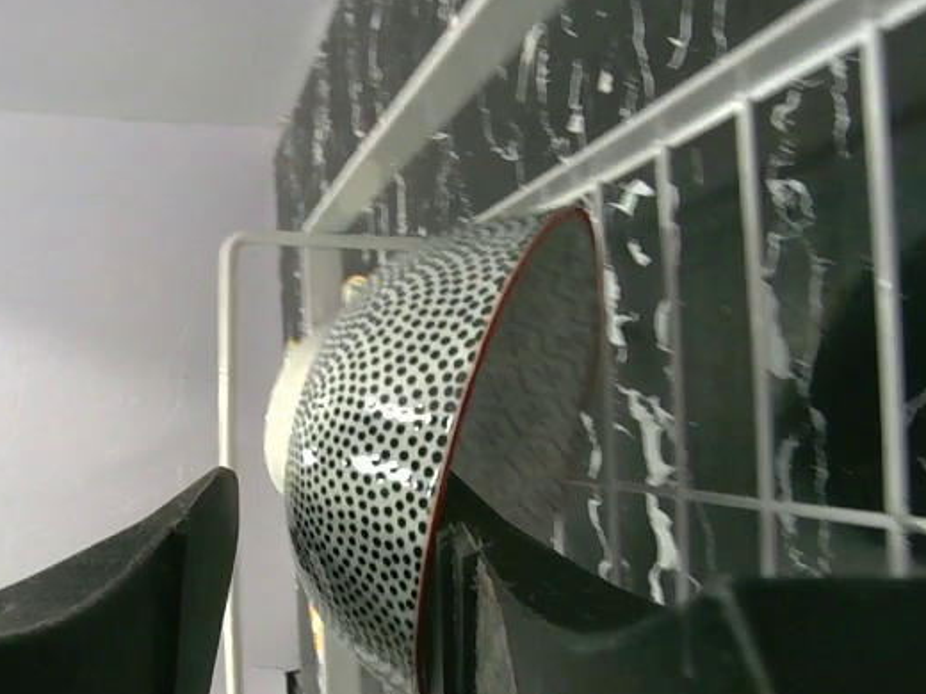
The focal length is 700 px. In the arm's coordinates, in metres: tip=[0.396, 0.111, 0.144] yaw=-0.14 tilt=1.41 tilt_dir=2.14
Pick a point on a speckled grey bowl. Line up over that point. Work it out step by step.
Speckled grey bowl: pixel (458, 362)
Going straight down, the gripper lands at: (799, 460)
Gap right in the image ≈ 0.040 m (measured in the arm's xy plane; from this camera angle, the point appears left of the landing spot)
Gap up in the image ≈ 0.024 m
Image right, in the arm's axes = (cos(yaw), sin(yaw)) = (cos(-0.14), sin(-0.14)) = (0.990, -0.140)
Image up, in the arm's axes = (-sin(yaw), cos(yaw)) = (0.140, 0.990)
Move = gap right · image right + gap up · image up = 0.040 · (0.990, -0.140) + 0.024 · (0.140, 0.990) = (0.043, 0.018) m
New position = tip + move = (0.396, 0.111) + (0.043, 0.018) = (0.439, 0.129) m
Distance to move = √(0.043² + 0.018²) = 0.047 m
Lined up before moving (within 0.02 m)? 0.047 ≥ 0.02, so no
